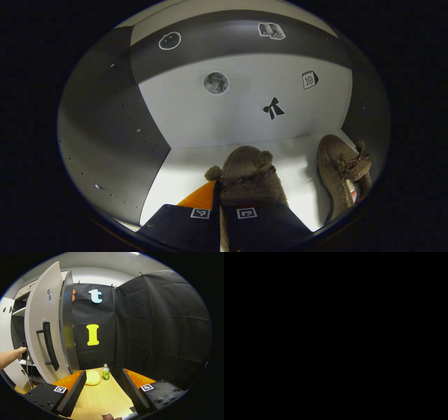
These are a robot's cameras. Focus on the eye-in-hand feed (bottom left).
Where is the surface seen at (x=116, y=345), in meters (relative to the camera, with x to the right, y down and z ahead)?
(0.077, 0.176, 1.163)

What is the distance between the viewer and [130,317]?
885mm

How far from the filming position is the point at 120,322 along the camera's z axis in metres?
1.050

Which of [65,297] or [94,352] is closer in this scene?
[65,297]

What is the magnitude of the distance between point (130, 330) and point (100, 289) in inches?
33.34

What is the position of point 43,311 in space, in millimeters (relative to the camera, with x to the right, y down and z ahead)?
(-196, -84, 138)

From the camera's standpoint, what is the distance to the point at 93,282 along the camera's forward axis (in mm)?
917

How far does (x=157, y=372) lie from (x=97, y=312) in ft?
3.671

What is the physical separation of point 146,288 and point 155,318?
1.276 feet

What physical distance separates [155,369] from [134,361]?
0.320 m

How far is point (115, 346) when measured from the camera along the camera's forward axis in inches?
46.43

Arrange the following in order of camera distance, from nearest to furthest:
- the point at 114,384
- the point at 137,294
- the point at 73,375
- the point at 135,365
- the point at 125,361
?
the point at 73,375
the point at 114,384
the point at 137,294
the point at 135,365
the point at 125,361

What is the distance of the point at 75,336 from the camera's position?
2.899 feet

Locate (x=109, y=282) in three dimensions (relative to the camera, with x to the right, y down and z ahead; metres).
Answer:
(0.006, -1.125, 1.046)

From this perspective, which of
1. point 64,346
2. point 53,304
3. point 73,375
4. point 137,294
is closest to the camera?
point 73,375

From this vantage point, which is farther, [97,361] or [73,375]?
[97,361]

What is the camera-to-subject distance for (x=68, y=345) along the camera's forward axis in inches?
15.91

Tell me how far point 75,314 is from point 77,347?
503 mm

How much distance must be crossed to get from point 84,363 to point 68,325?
793 mm

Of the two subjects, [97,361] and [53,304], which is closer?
[53,304]

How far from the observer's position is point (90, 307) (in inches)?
36.87

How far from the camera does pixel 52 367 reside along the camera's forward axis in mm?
163

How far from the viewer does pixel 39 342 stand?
0.121m
